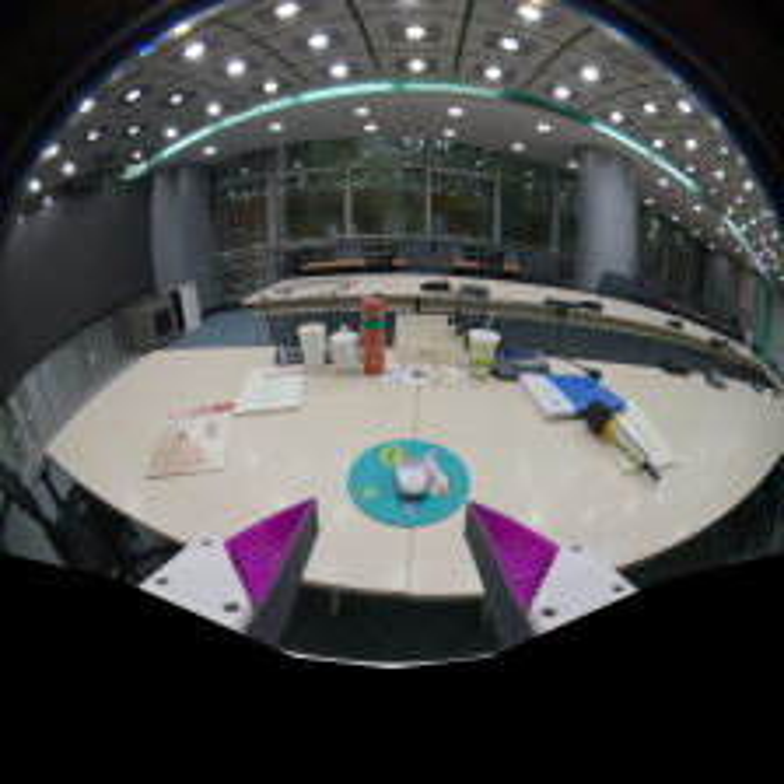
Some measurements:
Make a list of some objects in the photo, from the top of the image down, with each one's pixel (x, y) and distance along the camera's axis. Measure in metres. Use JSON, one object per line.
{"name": "red thermos bottle", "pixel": [372, 313], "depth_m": 0.828}
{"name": "white lidded mug", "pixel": [313, 337], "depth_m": 0.870}
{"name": "beige box", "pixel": [418, 337], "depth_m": 0.999}
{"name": "white lidded mug", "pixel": [344, 344], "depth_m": 0.857}
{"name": "white and green cup", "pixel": [481, 344], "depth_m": 0.827}
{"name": "black desk phone", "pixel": [512, 362], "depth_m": 0.898}
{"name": "white notebook", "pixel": [264, 390], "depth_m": 0.815}
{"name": "blue folder", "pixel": [579, 390], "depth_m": 0.773}
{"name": "black and yellow microphone", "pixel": [600, 418], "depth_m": 0.602}
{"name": "white computer mouse", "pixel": [411, 474], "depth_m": 0.512}
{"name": "round teal mouse pad", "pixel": [369, 481], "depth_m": 0.538}

